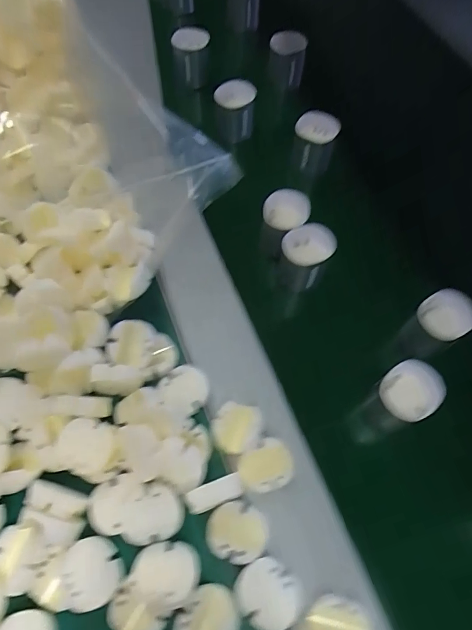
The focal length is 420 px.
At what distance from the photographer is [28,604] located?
0.617 feet

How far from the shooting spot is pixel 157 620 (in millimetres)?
188

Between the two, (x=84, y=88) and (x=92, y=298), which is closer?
(x=92, y=298)

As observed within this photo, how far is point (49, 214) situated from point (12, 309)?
2.40 inches

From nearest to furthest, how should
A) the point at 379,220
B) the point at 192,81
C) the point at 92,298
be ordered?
1. the point at 92,298
2. the point at 192,81
3. the point at 379,220

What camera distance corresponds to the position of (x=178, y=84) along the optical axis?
1.248 feet

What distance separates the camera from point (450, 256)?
589 mm

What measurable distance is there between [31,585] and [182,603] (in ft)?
0.23

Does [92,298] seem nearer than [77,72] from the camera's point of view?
Yes

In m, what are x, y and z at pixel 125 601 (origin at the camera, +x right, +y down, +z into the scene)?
(-0.050, 0.128, 0.189)

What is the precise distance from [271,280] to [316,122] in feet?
0.40

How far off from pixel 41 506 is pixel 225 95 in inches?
11.81

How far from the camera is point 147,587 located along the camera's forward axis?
0.19 m

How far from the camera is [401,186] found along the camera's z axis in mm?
483

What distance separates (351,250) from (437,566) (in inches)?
14.39

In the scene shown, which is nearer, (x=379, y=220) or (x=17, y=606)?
(x=17, y=606)

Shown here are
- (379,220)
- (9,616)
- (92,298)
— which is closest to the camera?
(9,616)

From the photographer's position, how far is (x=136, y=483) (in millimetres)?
206

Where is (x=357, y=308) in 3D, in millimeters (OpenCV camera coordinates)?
(178, -9, 616)

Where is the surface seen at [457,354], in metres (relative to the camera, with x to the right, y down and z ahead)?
(0.341, 0.061, 0.649)

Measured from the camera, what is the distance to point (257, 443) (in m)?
0.22

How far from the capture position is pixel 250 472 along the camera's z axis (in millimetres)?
214

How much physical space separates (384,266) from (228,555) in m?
0.46
